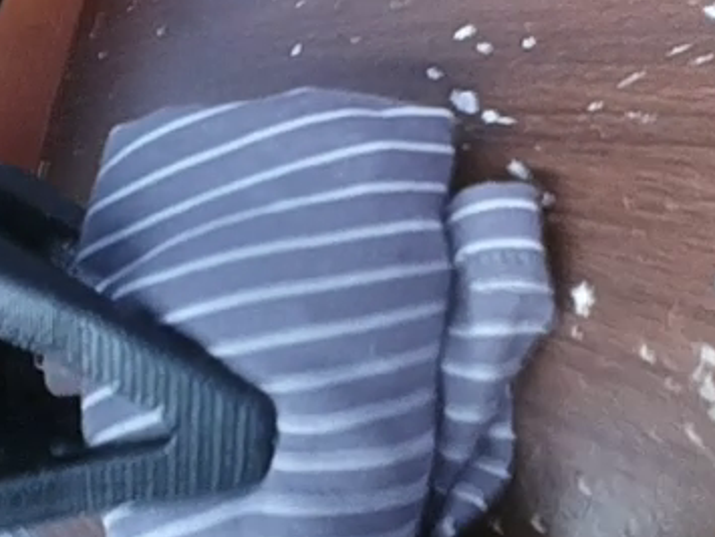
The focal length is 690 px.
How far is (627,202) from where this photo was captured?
0.100m

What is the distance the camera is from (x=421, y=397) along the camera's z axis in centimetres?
9.9

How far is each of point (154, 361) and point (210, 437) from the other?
0.045 feet

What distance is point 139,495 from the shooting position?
0.097m

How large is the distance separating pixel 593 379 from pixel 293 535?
5.0 cm

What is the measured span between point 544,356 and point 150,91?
0.576 ft

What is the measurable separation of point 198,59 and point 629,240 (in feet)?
0.501

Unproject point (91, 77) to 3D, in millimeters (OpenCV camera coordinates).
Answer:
(-114, -86, 276)

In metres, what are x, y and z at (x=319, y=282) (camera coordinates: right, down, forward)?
(-0.006, 0.002, 0.098)

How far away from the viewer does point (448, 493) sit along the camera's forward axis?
104mm

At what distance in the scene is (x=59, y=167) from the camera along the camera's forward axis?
289 millimetres

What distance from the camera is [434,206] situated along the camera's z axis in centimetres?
10.6

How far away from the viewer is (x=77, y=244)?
11.1 centimetres

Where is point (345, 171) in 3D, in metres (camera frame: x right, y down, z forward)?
(-0.002, -0.015, 0.103)

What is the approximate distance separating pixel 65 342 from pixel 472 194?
66mm

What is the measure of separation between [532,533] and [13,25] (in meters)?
0.320

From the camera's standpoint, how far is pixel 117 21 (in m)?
0.266

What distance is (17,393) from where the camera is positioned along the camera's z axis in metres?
0.123
